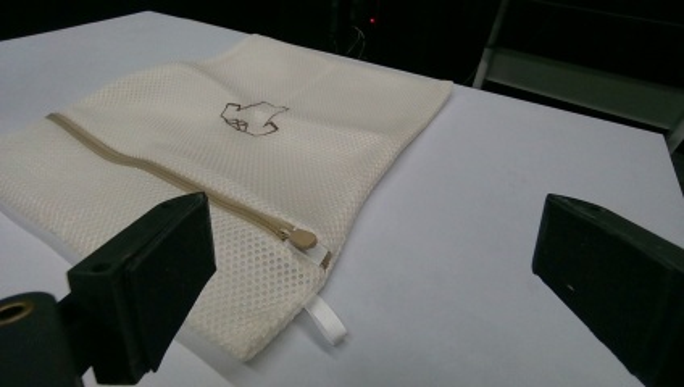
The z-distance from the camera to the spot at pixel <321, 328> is 18.0 cm.
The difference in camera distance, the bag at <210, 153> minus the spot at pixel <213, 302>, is 10.6 cm.
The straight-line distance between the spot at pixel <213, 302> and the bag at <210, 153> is 14.4 cm.
